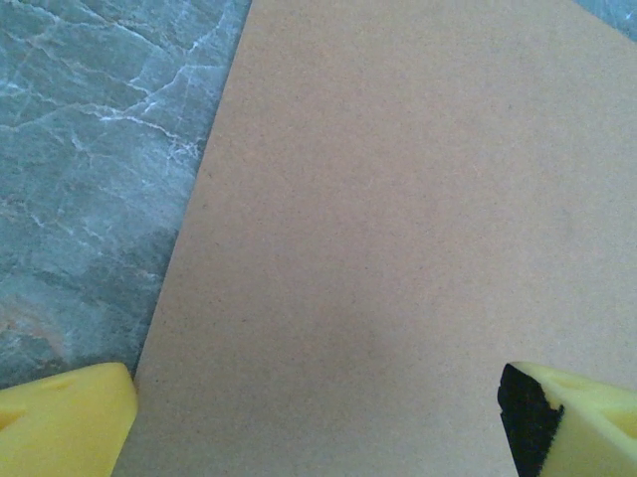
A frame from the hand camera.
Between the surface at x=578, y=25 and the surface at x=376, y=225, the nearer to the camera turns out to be the surface at x=376, y=225.
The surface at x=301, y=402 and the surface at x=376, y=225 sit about 2.2 inches from each other.
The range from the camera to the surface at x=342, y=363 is 4.5 inches.
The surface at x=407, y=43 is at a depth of 5.1 inches.
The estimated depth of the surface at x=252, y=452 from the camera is 4.0 inches.
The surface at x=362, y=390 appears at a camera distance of 4.5 inches.
